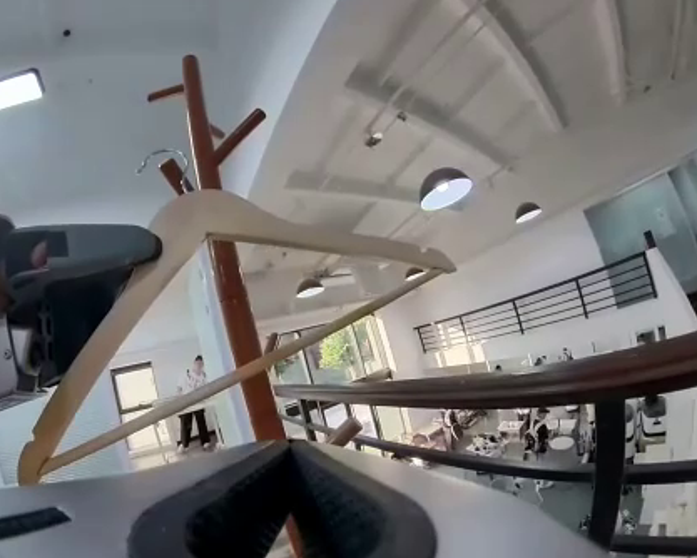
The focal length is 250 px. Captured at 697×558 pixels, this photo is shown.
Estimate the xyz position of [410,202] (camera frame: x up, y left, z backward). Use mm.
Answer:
(1455, -1197, -4906)

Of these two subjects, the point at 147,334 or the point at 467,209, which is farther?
the point at 467,209

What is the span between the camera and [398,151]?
363.6 cm

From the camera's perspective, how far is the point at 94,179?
1595 mm

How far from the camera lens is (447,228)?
5784mm

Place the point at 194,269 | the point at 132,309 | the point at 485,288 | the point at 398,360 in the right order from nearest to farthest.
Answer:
the point at 132,309, the point at 194,269, the point at 485,288, the point at 398,360

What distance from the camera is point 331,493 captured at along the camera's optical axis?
0.068 metres

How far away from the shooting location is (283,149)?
121.5 centimetres

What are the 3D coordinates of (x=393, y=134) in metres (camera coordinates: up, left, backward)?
(1.926, -0.649, -3.280)

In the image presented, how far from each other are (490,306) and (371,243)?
605.9 cm

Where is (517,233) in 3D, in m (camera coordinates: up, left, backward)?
(0.957, -3.321, -4.751)

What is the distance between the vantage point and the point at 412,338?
280.88 inches

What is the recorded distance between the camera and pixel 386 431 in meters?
5.468

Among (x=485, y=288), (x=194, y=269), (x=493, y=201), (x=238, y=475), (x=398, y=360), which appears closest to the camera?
(x=238, y=475)

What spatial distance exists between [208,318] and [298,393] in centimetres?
113.7

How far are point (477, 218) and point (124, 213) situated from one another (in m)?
5.812

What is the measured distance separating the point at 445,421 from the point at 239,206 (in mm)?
6266

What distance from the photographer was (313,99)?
3.297 ft

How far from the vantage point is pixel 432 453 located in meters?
0.661

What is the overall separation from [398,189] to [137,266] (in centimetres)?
480.8

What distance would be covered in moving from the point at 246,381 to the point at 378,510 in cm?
20.1

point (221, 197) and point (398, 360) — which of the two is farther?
point (398, 360)

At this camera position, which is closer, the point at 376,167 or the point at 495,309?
the point at 376,167
